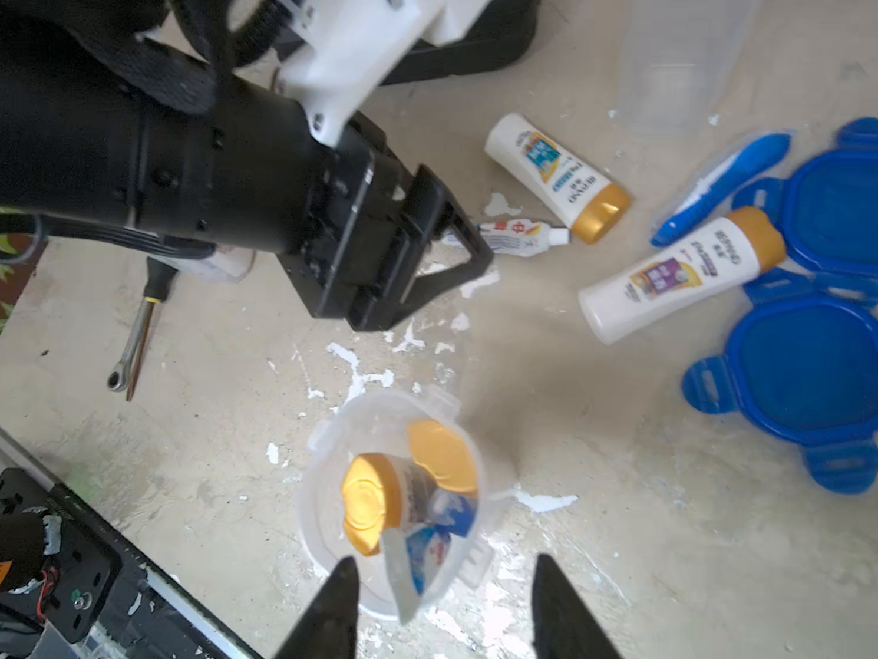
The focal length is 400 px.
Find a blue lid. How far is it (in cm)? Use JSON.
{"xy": [815, 366], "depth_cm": 23.5}
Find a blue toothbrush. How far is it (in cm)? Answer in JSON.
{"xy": [763, 153], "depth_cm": 26.4}
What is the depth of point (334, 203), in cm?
14.8
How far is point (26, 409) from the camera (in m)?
0.45
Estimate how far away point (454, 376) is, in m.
0.31
